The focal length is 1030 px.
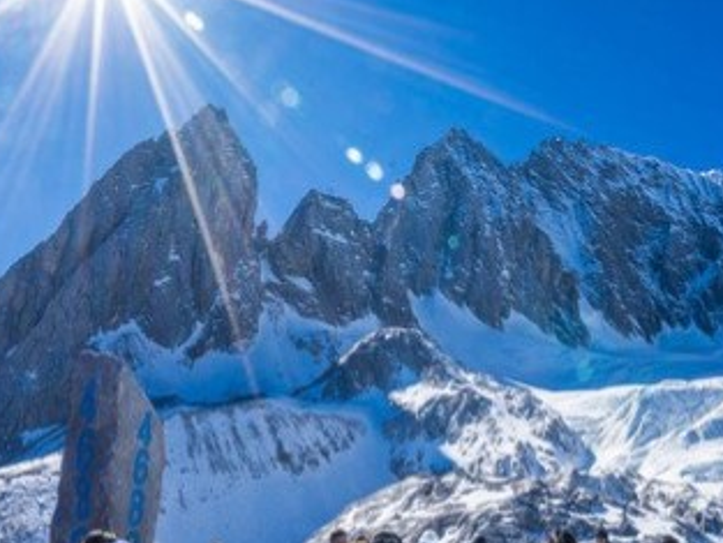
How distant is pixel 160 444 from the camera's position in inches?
403

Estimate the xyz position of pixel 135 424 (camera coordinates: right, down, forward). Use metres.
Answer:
(-2.04, 1.38, 9.91)

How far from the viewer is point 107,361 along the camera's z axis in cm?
971

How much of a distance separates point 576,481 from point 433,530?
49.0ft

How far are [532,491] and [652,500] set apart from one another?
56.2ft

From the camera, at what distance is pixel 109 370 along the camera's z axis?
964 cm

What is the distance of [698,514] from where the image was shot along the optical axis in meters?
58.0

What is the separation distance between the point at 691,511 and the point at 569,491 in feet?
37.5

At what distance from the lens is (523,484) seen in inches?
2163

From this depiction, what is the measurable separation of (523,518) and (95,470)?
4087cm

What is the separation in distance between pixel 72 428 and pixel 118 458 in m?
0.49

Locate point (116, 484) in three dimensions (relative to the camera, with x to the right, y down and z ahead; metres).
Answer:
(-2.13, 1.87, 9.63)

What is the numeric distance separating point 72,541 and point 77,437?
0.89 metres

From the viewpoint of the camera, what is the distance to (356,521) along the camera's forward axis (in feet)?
214

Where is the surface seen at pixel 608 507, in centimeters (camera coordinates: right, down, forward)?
(1224, 1162, 5083)

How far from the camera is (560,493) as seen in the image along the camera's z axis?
51988mm

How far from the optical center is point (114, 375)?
9.60 metres

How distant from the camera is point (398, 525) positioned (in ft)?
187
